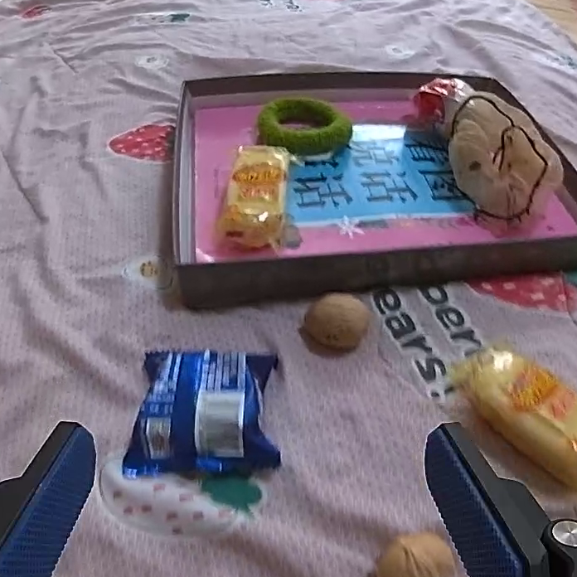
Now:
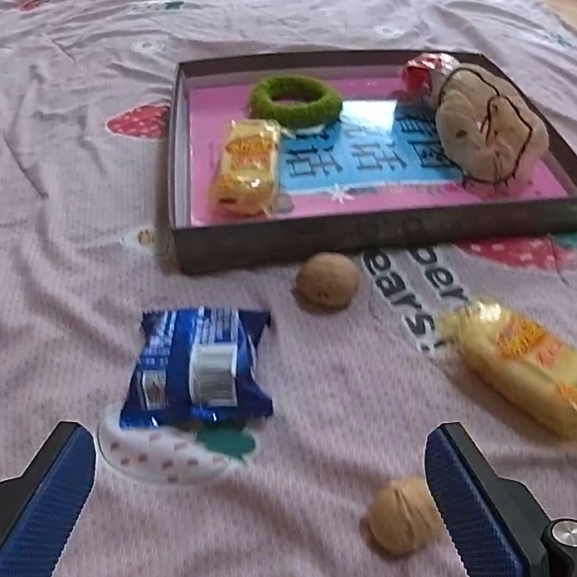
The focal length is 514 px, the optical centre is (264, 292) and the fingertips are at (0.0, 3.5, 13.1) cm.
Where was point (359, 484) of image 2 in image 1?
[366, 537]
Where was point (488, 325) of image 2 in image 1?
[501, 374]
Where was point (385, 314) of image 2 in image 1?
[395, 357]
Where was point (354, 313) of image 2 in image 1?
[363, 356]
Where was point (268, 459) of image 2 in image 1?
[274, 511]
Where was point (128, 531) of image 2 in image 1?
out of view
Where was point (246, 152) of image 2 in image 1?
[254, 182]
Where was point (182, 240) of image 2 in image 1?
[187, 275]
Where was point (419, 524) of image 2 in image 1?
out of view
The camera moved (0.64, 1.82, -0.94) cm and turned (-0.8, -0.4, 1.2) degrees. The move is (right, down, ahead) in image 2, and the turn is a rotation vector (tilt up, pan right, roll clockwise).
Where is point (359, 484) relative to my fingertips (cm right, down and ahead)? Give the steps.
Same point in image 1: (366, 537)
Lens distortion: too large to triangulate
Estimated depth ≈ 21.2 cm
Right of the camera ≈ 4.1 cm
Down from the camera ≈ 8.4 cm
From the fingertips = (right, down, depth) − fingertips = (4.1, 8.4, 21.2) − (0.0, 3.5, 13.1) = (4.1, 4.9, 8.1) cm
Would closing now pinch that exact spot? no
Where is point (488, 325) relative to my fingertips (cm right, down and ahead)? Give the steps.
Same point in image 1: (501, 374)
Lens distortion: too large to triangulate
Estimated depth ≈ 23.8 cm
Right of the camera ≈ 11.1 cm
Down from the camera ≈ 1.6 cm
From the fingertips = (right, down, depth) − fingertips = (11.1, 1.6, 23.8) − (0.0, 3.5, 13.1) = (11.1, -1.9, 10.7) cm
Would closing now pinch that exact spot? no
